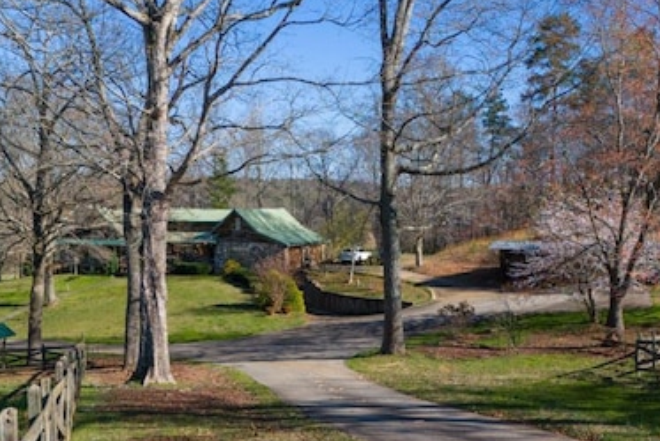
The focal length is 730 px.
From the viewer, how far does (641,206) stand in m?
24.7

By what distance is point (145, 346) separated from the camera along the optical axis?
56.9 feet

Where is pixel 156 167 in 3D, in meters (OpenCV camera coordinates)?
(-3.79, -1.14, 16.51)

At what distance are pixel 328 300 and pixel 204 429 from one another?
33.9 meters

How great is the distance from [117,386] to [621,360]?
14.3m

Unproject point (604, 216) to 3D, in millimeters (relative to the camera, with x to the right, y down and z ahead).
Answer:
(10086, -132, 26229)

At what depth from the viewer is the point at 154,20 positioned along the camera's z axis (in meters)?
16.4

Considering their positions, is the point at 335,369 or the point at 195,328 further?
the point at 195,328

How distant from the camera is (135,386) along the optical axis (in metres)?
16.8

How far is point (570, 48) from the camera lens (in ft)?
84.2

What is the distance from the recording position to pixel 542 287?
3494 cm

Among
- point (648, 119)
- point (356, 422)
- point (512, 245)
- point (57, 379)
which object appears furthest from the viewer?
point (512, 245)

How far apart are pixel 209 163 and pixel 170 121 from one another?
59.4 inches

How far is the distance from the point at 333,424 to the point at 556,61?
62.4 ft

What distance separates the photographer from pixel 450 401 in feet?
49.0

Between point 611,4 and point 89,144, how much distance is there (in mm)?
16601

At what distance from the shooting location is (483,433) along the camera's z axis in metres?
11.7

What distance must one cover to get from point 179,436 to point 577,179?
1884cm

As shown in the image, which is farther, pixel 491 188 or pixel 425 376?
pixel 491 188

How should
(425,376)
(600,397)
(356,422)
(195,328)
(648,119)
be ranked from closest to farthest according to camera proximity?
(356,422) → (600,397) → (425,376) → (648,119) → (195,328)

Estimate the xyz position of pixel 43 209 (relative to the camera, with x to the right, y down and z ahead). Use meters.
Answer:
(-9.14, -0.28, 24.16)

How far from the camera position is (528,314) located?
3460cm

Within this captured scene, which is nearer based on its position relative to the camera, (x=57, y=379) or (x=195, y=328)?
(x=57, y=379)
